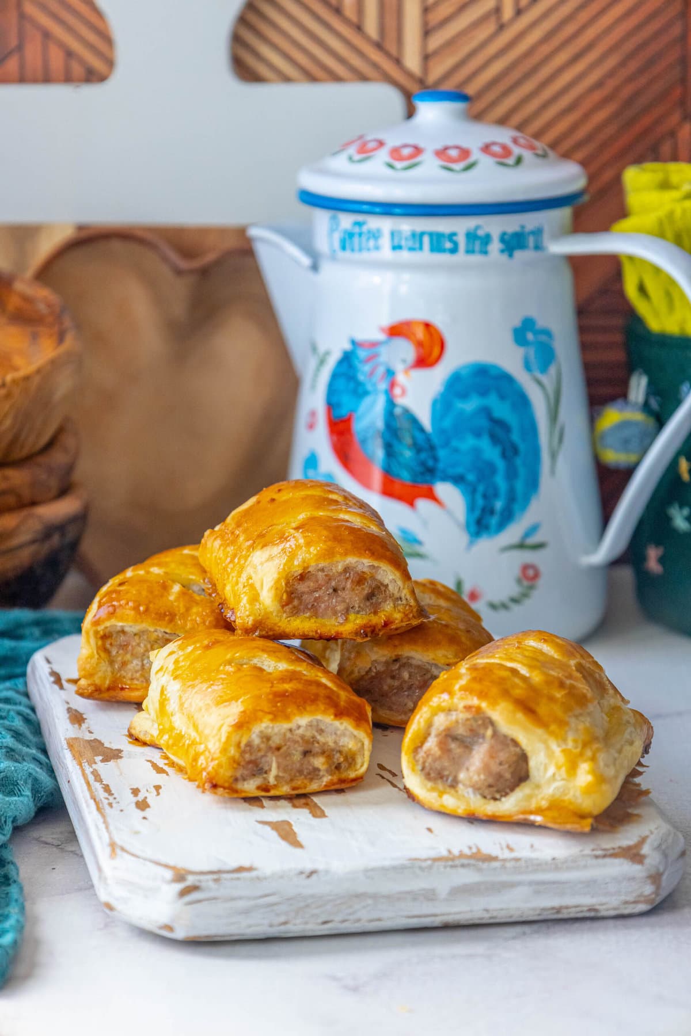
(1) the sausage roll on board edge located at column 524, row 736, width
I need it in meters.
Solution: 0.060
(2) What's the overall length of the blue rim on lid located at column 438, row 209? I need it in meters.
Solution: 0.114
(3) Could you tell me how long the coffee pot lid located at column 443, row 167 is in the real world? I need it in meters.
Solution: 0.113
